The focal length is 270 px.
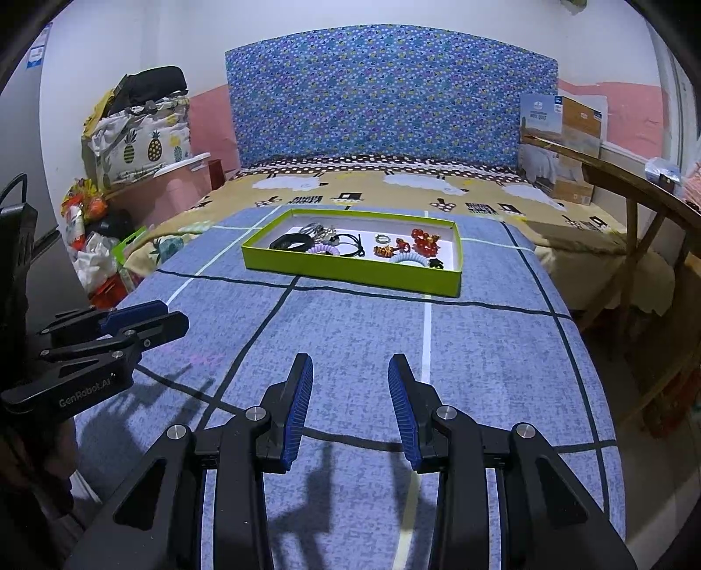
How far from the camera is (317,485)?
0.443 ft

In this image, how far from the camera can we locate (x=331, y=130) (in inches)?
51.37

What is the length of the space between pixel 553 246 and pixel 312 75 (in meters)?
1.419

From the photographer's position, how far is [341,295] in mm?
292

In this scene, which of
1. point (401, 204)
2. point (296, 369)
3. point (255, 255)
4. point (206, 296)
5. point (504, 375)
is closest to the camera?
point (296, 369)

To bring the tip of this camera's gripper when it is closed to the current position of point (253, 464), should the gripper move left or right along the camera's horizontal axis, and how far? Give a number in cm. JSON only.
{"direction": "left", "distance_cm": 2.6}

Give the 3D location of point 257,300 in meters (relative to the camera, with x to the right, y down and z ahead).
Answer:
(-0.103, 0.007, 0.294)

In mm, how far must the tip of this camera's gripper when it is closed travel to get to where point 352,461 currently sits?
73

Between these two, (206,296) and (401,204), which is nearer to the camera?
(206,296)

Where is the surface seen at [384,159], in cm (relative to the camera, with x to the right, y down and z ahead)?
(19.4, -73.1, 133.0)

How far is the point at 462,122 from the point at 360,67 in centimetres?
62.8

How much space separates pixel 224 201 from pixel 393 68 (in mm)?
1110

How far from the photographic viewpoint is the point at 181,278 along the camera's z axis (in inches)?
13.34

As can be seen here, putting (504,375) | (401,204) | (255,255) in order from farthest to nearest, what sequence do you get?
1. (401,204)
2. (255,255)
3. (504,375)

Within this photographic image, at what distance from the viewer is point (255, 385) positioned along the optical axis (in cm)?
19.9

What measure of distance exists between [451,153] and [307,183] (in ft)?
2.812

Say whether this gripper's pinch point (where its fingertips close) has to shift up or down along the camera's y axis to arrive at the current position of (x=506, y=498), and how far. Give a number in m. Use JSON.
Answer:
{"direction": "down", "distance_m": 0.021}

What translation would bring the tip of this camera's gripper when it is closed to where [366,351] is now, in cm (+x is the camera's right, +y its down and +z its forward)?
(1.5, 1.2, 10.0)

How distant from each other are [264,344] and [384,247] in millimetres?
209

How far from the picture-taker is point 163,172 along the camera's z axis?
0.851 metres

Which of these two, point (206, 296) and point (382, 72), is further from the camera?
point (382, 72)

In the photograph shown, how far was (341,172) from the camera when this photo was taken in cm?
115.5

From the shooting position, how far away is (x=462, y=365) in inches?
8.22

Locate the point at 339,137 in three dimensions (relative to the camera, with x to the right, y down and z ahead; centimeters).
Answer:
(-5.0, -87.3, 132.7)

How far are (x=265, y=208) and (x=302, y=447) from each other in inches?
20.57

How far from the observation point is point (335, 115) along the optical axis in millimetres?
1248

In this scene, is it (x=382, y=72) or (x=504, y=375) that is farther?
(x=382, y=72)
